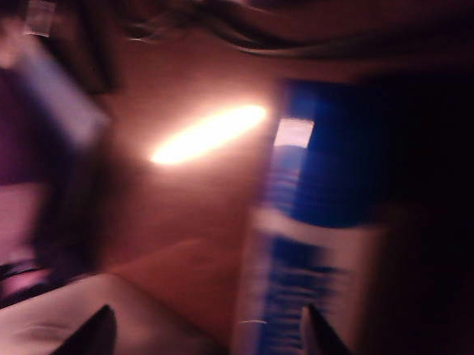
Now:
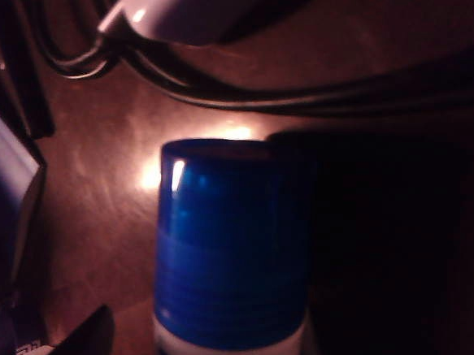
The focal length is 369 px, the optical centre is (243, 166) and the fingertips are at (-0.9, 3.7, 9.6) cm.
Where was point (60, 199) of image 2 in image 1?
[124, 149]
